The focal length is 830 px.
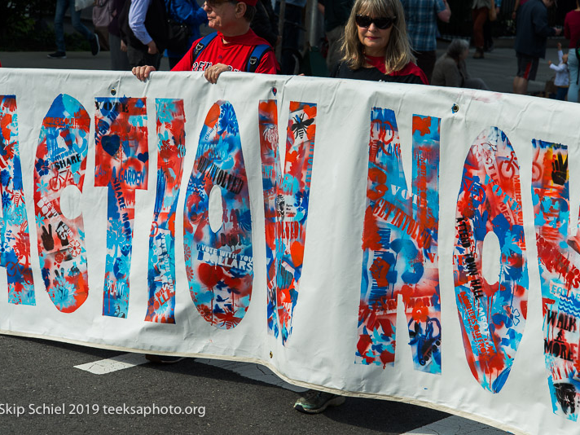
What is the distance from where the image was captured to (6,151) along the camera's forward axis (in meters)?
4.83

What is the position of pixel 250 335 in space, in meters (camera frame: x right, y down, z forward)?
(-0.20, 0.59, 4.14)

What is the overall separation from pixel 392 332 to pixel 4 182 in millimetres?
2531

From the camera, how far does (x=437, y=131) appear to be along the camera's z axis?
11.5 ft

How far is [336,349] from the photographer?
12.2ft

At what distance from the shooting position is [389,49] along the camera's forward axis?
4345mm

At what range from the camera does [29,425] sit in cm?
368

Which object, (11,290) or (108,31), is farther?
(108,31)

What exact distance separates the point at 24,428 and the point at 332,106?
1974 mm

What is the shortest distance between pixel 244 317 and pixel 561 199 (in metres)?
1.71

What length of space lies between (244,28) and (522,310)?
7.49ft

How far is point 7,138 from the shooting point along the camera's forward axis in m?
4.83

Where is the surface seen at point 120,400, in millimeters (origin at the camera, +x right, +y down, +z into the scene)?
(-805, 867, 3936)

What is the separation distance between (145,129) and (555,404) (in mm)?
2456

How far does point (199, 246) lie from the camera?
4233 millimetres

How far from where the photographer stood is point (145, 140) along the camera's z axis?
4383 mm

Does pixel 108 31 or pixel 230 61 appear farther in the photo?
pixel 108 31

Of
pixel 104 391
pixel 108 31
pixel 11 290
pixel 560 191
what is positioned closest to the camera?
pixel 560 191

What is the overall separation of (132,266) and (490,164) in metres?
2.04

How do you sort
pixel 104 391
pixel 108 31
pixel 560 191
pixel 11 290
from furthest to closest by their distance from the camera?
pixel 108 31
pixel 11 290
pixel 104 391
pixel 560 191

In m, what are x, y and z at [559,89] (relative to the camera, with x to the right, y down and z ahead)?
(4.07, -1.94, 12.52)

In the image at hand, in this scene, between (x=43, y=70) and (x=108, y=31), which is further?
(x=108, y=31)

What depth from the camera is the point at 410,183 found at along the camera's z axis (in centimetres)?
359
